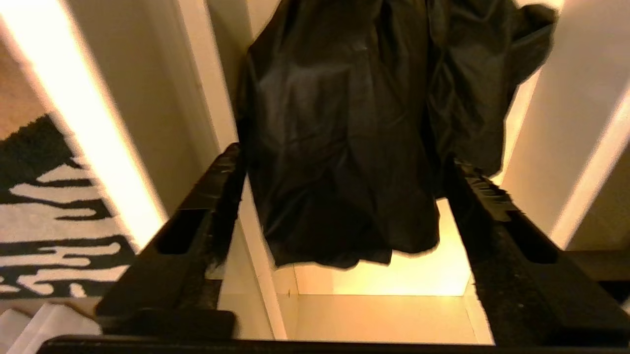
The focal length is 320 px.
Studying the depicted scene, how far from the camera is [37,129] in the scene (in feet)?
1.747

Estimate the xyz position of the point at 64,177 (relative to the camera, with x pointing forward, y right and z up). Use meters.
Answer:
(0.590, -0.476, 0.001)

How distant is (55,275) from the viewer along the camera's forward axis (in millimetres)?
743

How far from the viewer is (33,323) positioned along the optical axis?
2.706ft

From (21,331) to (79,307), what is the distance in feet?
0.541

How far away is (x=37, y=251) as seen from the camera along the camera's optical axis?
694 millimetres

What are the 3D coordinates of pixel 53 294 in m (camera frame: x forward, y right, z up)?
(0.789, -0.663, -0.292)

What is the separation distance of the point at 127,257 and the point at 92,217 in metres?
0.127

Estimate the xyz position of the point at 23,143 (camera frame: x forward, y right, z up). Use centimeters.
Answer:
(54.6, -51.0, 6.1)

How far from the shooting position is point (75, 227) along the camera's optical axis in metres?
0.658

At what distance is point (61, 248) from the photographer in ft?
2.258

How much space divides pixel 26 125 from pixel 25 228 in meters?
0.261

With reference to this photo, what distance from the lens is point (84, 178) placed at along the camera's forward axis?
594 millimetres

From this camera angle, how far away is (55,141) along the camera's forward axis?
0.549 meters

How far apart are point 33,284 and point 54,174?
1.241ft

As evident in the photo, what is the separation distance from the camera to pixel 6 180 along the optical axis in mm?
587
